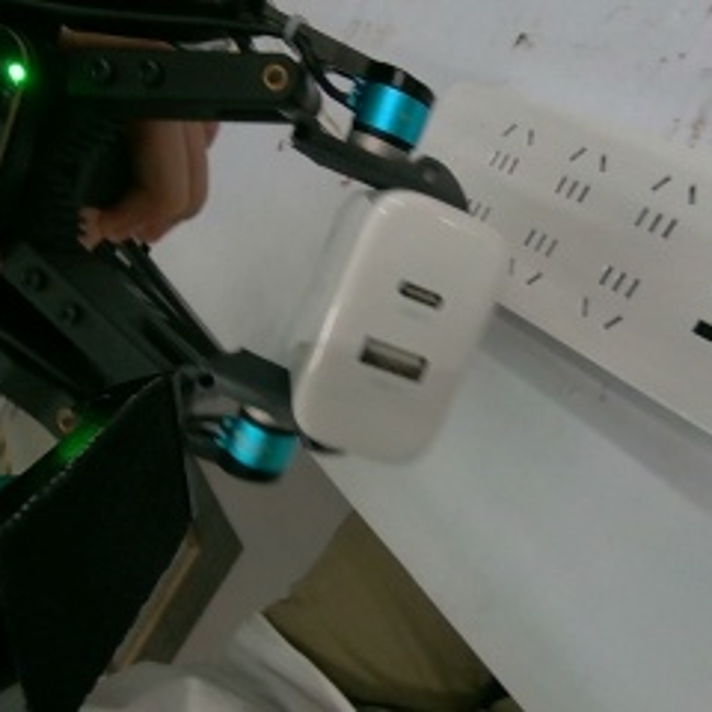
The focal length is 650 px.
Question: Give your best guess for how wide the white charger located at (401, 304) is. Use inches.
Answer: about 1.2 in

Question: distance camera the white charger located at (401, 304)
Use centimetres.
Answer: about 11.0 cm

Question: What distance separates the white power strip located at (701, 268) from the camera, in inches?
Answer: about 8.8 in

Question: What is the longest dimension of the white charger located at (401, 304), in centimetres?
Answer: about 4.6 cm

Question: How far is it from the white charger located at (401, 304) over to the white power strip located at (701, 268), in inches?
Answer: about 6.0 in

